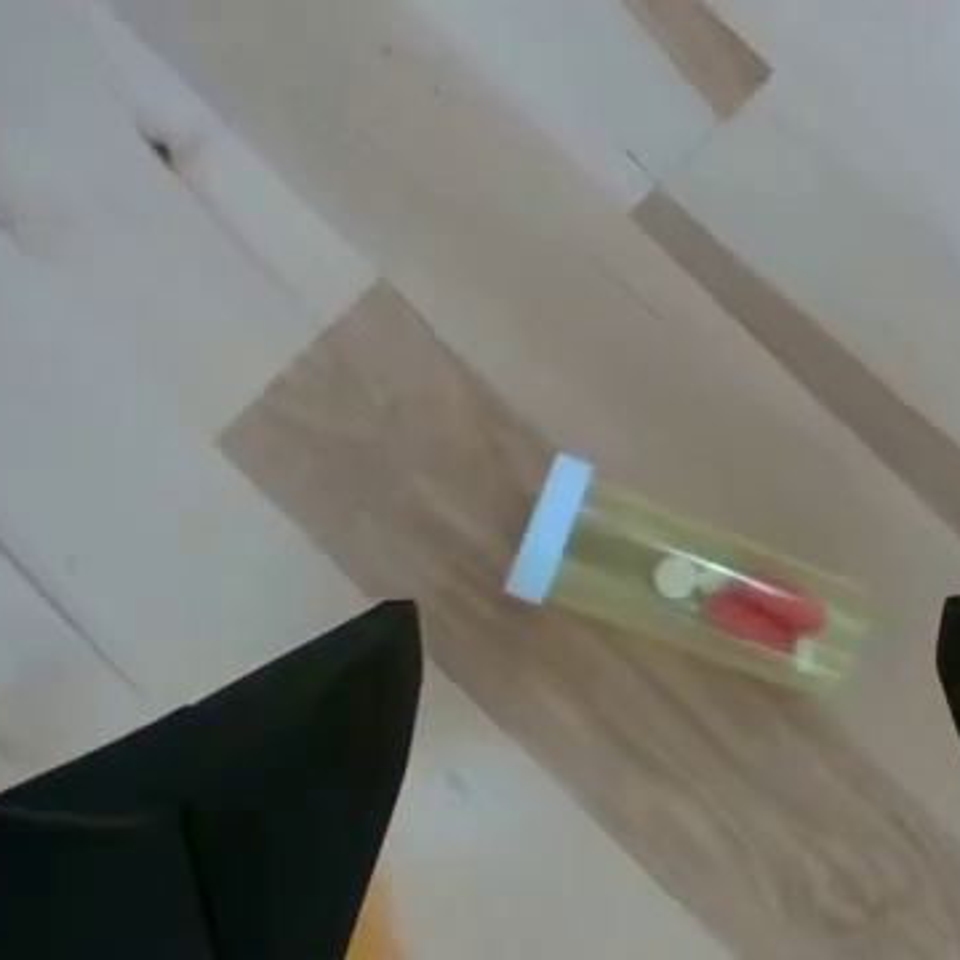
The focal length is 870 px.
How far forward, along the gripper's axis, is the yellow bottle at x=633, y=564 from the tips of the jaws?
2.3in.
